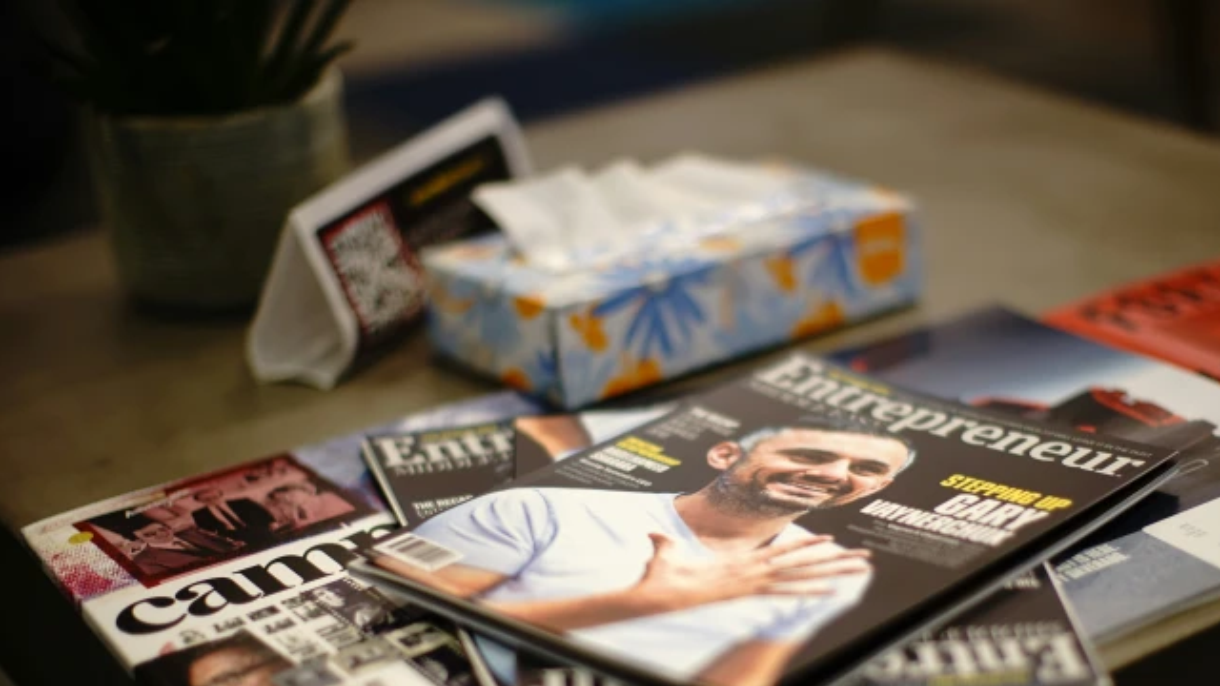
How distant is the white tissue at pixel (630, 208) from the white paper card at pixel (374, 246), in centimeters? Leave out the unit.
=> 12.1
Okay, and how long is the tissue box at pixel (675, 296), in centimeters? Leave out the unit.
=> 21.6
